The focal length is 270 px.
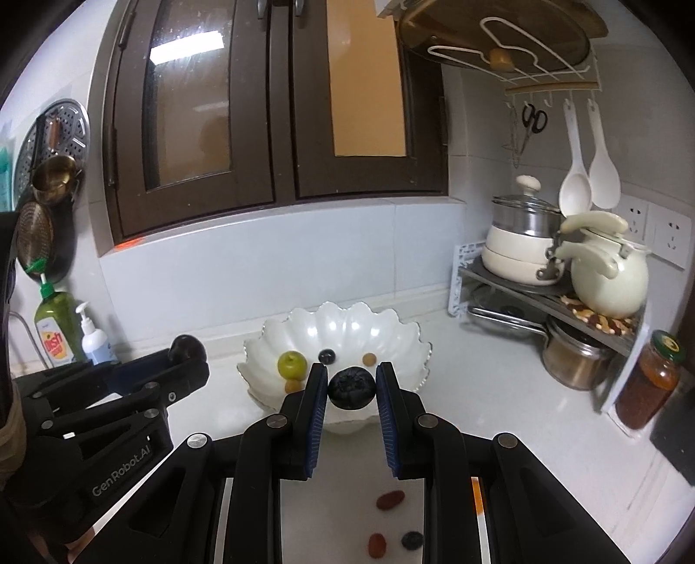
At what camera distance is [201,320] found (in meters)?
0.457

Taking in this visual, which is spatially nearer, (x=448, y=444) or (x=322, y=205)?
(x=448, y=444)

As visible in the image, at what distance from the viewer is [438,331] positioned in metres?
0.535

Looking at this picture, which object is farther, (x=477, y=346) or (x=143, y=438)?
(x=477, y=346)

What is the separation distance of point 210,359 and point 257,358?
0.487 feet

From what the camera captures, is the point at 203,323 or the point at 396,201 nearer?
the point at 203,323

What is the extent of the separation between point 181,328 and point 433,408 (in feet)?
1.552

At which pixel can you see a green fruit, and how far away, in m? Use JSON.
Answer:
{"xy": [292, 364], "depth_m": 0.389}

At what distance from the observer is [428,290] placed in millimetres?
596

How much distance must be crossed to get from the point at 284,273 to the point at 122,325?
1.209 ft

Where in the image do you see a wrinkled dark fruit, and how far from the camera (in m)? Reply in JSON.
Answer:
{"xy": [351, 388], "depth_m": 0.112}

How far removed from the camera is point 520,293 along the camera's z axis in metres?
0.387

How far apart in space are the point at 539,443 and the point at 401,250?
0.435m

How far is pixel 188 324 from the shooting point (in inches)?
17.73

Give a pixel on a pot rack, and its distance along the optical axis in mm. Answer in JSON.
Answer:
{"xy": [547, 300], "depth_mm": 359}

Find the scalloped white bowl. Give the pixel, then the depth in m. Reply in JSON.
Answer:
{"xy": [382, 329], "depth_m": 0.475}

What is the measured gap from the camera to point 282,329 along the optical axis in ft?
1.541

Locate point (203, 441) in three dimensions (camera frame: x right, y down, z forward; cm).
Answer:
(-4.5, 4.4, 6.4)

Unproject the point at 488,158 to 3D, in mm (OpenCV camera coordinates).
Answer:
(320, -329, 508)

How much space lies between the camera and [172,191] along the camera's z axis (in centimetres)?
40.2

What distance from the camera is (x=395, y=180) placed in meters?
0.539
